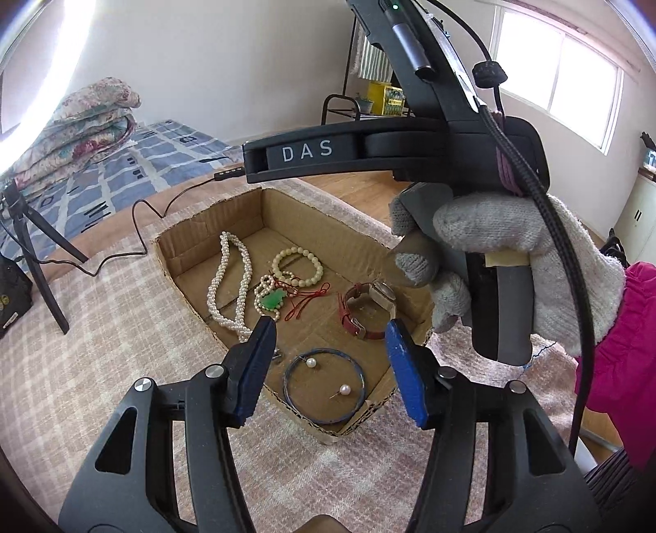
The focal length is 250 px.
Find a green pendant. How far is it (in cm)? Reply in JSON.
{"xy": [272, 300], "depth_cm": 25.2}
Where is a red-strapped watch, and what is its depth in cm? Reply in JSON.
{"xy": [379, 291], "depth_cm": 24.8}
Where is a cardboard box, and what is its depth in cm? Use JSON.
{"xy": [269, 221], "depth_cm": 34.1}
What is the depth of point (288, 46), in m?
1.308
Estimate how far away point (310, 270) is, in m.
0.300
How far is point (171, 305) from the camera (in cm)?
23.9
